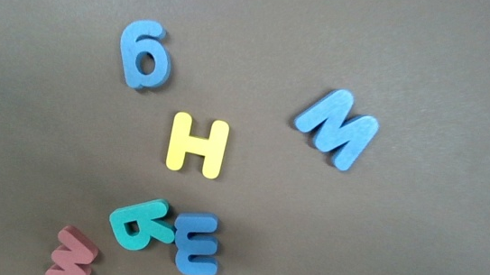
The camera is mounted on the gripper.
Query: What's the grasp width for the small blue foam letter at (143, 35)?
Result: 0.024 m
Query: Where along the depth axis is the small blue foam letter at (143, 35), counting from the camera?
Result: 0.179 m
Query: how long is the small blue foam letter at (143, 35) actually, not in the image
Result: 0.033 m
